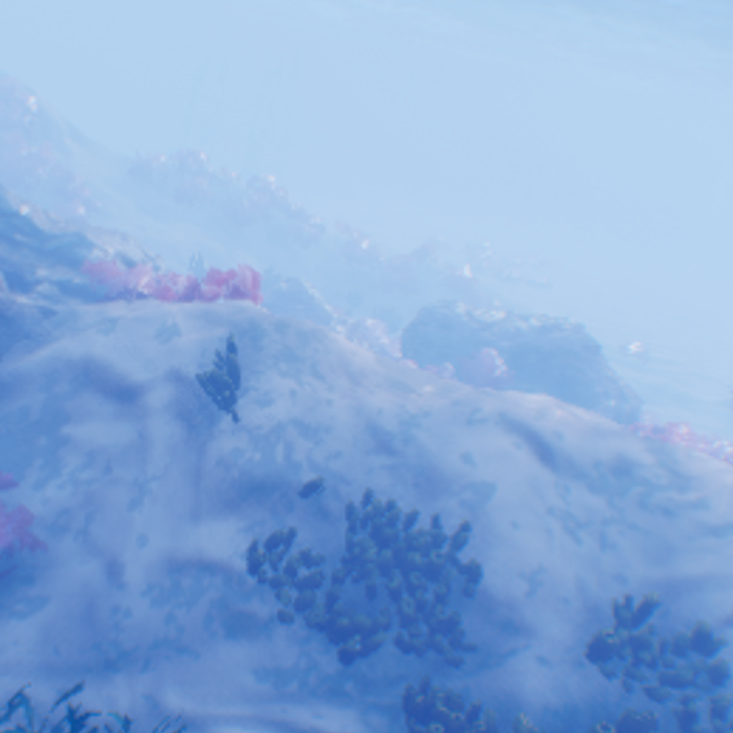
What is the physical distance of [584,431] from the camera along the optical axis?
508 inches

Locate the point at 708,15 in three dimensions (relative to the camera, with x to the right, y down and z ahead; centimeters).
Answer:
(1304, -1385, 3901)

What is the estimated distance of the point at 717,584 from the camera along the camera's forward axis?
37.2 ft

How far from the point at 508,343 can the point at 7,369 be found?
523 inches

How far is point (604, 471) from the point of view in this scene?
12546 mm

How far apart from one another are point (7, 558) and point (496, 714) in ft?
19.5

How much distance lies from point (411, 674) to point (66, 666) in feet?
12.9

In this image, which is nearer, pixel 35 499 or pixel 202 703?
pixel 202 703

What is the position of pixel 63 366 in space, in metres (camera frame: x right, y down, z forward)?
(-4.27, 0.01, 12.11)

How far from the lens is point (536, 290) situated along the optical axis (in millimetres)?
45883

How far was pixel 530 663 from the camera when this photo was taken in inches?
418

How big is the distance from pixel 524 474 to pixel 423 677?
10.4ft

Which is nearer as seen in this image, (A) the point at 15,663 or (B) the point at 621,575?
(A) the point at 15,663

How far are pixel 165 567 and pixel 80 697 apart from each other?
187 centimetres

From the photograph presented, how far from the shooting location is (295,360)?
12360 mm

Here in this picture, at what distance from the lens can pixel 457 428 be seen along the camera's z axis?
12.5m

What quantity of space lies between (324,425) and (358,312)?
21.3 m

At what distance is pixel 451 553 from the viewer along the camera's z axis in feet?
36.7

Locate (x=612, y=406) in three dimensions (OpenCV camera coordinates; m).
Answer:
(5.39, 0.94, 22.10)

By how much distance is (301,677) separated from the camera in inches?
403
